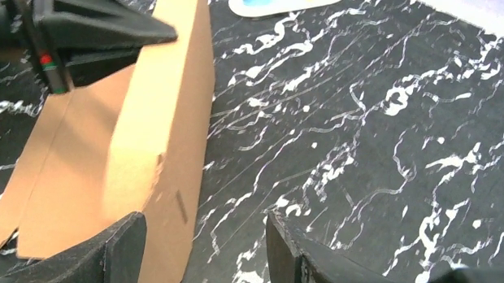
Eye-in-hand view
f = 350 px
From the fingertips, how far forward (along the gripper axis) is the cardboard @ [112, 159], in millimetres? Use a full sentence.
The axial distance from the jaws to the cardboard is 49 mm.

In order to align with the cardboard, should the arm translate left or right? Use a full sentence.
Compared with the jaws, the cardboard is off to the left.

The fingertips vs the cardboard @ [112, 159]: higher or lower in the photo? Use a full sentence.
The fingertips are lower in the photo.

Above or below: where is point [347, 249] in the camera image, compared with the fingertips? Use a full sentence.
Point [347, 249] appears below the fingertips in the camera image.

